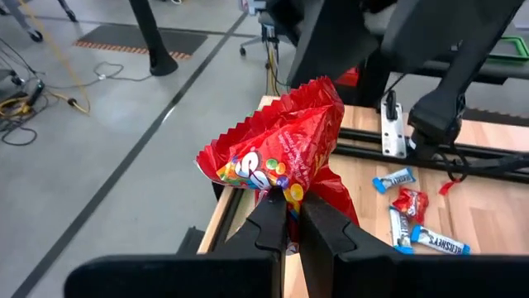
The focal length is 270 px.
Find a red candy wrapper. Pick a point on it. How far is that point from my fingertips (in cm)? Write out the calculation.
Where the fingertips would meet: at (291, 198), depth ~ 11.0 cm
Red candy wrapper: at (410, 204), depth ~ 51.3 cm
Ahead = object depth - fingertip depth = 51.3 - 11.0 = 40.3 cm
Right of the fingertips ~ 26.7 cm
Down from the fingertips ~ 8.2 cm
Total distance = sqrt(ahead**2 + right**2 + down**2) = sqrt(40.3**2 + 26.7**2 + 8.2**2) = 49.0 cm
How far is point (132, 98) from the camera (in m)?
2.242
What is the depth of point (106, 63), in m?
2.632
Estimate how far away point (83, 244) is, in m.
1.413
